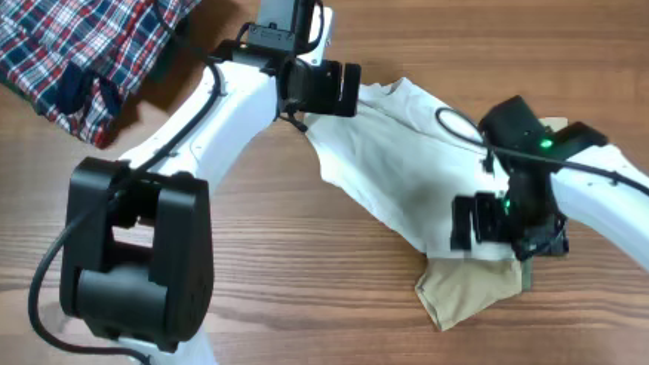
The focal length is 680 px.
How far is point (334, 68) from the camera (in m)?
0.816
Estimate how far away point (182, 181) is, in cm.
47.3
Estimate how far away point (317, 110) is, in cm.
82.2
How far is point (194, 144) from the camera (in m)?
0.518
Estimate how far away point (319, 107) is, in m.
0.821
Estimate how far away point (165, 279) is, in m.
0.470
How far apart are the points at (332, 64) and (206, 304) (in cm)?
38.1
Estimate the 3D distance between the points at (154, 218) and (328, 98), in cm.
34.9
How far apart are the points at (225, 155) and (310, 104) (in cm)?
27.5
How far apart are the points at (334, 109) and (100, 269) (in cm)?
39.5
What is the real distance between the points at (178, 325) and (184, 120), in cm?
16.2
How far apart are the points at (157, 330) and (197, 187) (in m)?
0.107
